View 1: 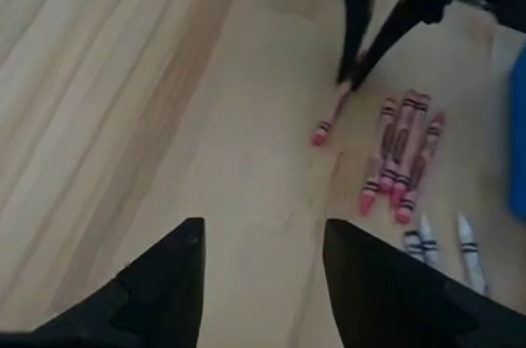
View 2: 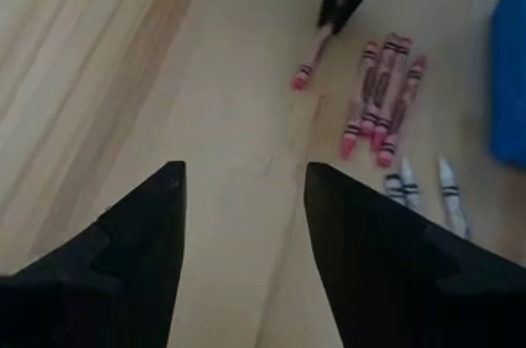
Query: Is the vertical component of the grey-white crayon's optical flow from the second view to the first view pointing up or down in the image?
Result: Down.
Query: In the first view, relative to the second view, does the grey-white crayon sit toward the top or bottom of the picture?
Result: Bottom.
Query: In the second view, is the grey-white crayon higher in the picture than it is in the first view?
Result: Yes.
